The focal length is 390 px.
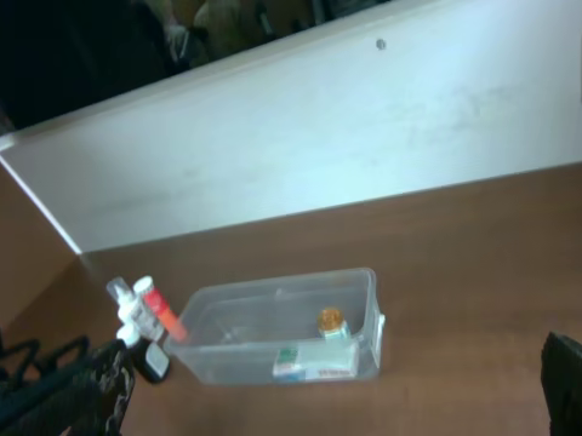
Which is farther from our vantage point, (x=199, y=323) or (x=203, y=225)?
(x=203, y=225)

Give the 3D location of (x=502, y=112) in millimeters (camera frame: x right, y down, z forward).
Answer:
(419, -210, 744)

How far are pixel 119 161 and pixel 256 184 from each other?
36.9cm

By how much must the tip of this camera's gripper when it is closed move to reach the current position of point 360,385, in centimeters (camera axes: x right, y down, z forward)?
(9.0, 19.7, 44.2)

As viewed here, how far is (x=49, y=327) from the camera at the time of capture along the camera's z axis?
0.98 metres

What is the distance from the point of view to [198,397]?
62.7cm

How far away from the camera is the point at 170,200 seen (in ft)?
3.56

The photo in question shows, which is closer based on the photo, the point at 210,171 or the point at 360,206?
the point at 360,206

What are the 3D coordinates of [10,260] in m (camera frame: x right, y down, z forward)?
(-0.758, 0.117, 1.120)

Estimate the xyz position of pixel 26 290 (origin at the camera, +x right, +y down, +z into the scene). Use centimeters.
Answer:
(-73.0, 20.0, 114.0)

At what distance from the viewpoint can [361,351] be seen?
0.50m

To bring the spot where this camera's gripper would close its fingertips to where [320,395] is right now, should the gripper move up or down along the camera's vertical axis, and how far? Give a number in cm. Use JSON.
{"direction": "down", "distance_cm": 21.4}

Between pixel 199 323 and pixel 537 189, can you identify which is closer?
pixel 199 323

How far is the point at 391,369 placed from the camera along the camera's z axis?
538mm

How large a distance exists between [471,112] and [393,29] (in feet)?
0.73

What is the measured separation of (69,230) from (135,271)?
350 millimetres

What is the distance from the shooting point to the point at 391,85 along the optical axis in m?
0.78

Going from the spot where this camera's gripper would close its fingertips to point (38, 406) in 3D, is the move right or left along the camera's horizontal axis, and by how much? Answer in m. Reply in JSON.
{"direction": "left", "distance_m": 0.048}

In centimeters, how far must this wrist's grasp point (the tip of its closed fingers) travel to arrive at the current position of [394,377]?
48.8

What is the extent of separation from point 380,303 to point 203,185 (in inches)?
22.89

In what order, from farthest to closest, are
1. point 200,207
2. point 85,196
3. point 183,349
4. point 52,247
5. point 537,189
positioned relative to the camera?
point 52,247
point 85,196
point 200,207
point 537,189
point 183,349

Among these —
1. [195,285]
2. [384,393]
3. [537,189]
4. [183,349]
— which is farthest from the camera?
[195,285]

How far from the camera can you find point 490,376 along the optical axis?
0.48 metres

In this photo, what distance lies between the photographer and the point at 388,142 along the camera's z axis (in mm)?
844

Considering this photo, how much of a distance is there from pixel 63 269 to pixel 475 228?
117.5 cm

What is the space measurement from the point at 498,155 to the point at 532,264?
293 millimetres

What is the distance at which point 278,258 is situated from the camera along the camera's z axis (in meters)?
0.87
